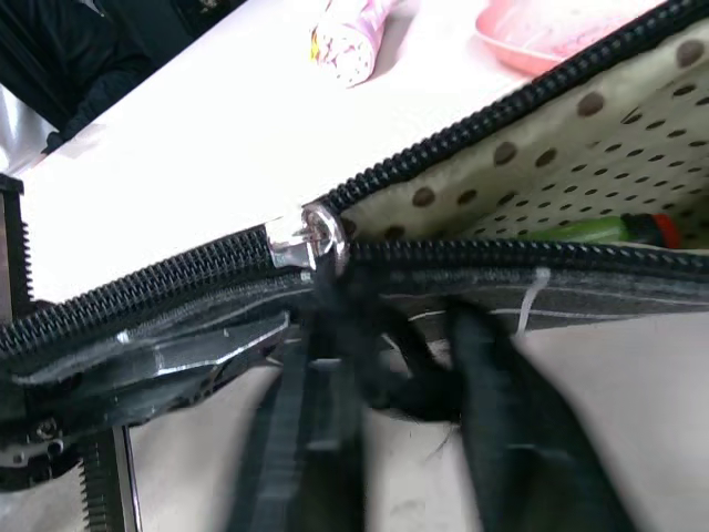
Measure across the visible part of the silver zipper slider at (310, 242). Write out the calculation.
True span ≈ 1.2 cm
Opposite edges: (270, 254), (345, 233)
Span in pixels = √((345 - 270)² + (254 - 233)²) = 78 px
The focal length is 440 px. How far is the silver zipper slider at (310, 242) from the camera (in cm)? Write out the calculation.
Distance from the camera = focal length × true span / span in pixels = 440 × 1.2 / 78 = 6.8 cm
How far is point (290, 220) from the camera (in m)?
0.068
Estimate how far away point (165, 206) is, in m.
0.356
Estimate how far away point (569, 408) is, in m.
0.066
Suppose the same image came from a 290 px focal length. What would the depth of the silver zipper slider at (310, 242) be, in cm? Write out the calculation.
Distance from the camera = focal length × true span / span in pixels = 290 × 1.2 / 78 = 4.5 cm
